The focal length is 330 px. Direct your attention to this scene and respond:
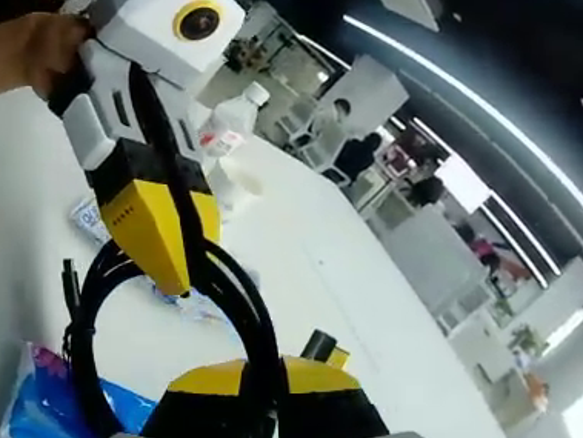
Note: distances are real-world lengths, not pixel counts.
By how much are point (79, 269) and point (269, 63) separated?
566.7cm

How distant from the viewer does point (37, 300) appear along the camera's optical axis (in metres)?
0.180

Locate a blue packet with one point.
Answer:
[49,432]

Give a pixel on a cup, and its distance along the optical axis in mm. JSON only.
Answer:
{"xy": [239, 183], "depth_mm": 415}

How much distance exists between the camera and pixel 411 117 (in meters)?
4.927

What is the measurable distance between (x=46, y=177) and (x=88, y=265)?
11.1 cm

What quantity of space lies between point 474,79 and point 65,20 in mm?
4546

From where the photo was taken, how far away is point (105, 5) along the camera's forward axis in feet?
0.408

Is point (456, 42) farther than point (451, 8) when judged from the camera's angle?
Yes

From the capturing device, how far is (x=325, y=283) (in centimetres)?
57.1

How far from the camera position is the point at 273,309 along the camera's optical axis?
0.400m

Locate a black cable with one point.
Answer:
(83, 355)

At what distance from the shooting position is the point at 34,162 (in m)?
0.256

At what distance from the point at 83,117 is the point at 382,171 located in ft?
13.323

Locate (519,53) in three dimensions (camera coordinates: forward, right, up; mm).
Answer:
(2317, 2276, 1588)

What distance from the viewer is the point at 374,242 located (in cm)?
111.3

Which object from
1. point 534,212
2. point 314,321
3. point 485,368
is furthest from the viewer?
point 534,212

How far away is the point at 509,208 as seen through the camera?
14.153ft

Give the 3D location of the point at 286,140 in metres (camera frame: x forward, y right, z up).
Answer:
(3.709, -0.044, 0.904)

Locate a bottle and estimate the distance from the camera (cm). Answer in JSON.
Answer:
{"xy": [228, 125], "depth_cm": 41.2}

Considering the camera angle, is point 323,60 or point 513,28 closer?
point 513,28
